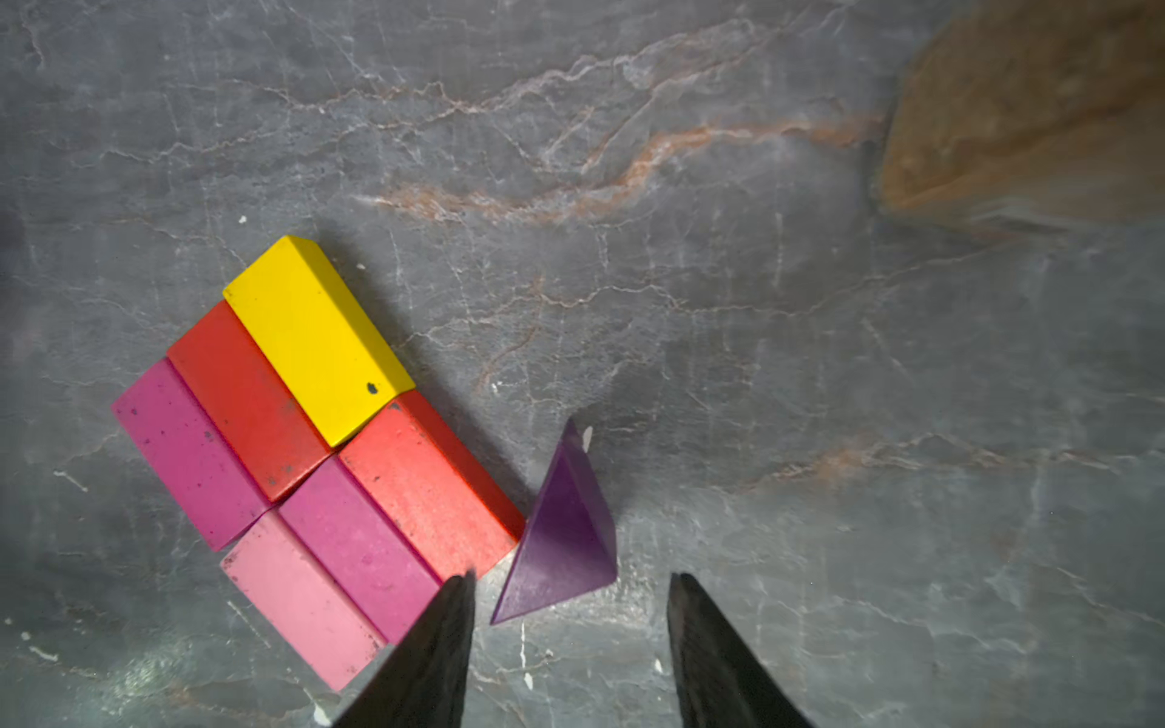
The length of the yellow block is about 6.0 centimeters.
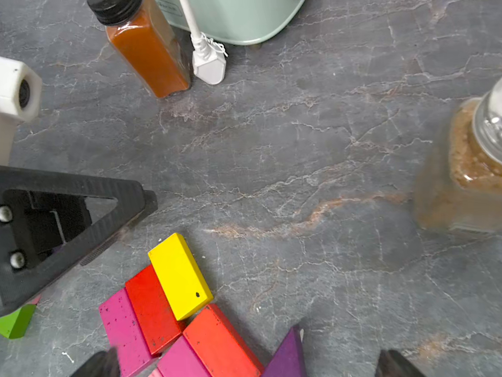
The length of the yellow brick at (188, 294) is about 6.2 centimeters.
